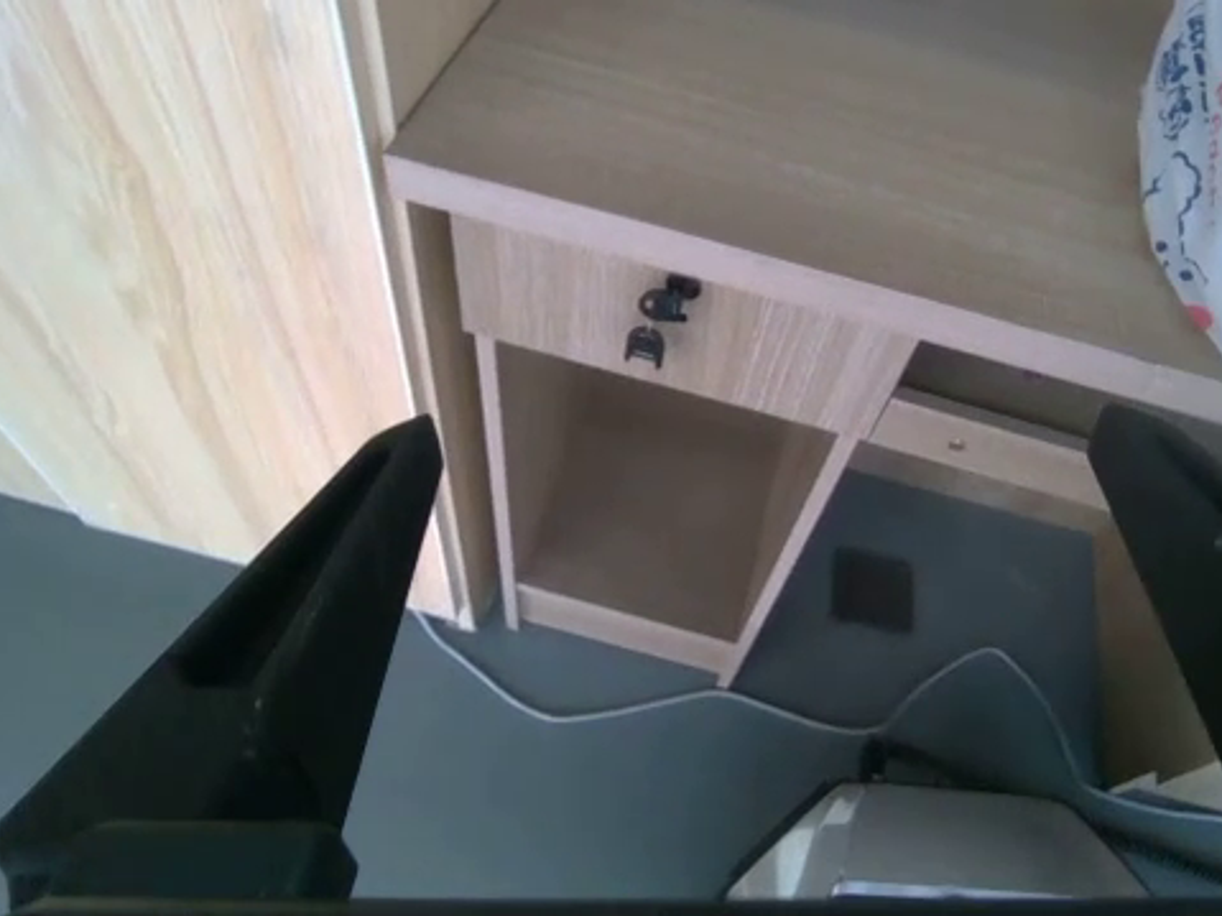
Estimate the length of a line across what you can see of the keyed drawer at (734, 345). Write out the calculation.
Actual span ≈ 28.7 cm
Endpoints: (460, 272), (891, 387)
Apparent span = √((891 − 460)² + (387 − 272)²) = 446 px
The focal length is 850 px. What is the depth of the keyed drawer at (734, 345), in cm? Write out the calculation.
Distance from the camera = focal length × actual span ÷ apparent span = 850 × 28.7 ÷ 446 = 54.7 cm
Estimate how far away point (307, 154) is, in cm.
48.4
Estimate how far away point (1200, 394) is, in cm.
46.2
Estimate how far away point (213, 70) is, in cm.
45.3
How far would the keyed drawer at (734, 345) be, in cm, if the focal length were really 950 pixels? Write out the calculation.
Distance from the camera = focal length × actual span ÷ apparent span = 950 × 28.7 ÷ 446 = 61.1 cm
